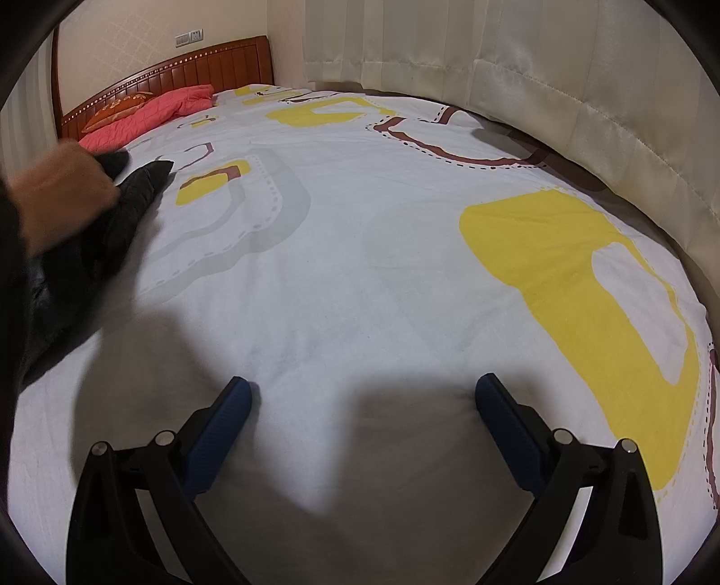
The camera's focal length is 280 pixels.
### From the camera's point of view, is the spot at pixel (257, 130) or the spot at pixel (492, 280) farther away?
The spot at pixel (257, 130)

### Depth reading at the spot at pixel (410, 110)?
15.5 inches

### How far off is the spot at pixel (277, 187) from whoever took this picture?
8.1 inches

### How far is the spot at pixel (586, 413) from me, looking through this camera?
3.5 inches

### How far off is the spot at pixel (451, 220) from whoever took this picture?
6.6 inches

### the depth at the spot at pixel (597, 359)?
4.1 inches

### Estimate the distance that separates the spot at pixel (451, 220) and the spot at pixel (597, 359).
4.9 inches

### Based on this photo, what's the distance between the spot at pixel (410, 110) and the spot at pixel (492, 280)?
16.4 inches

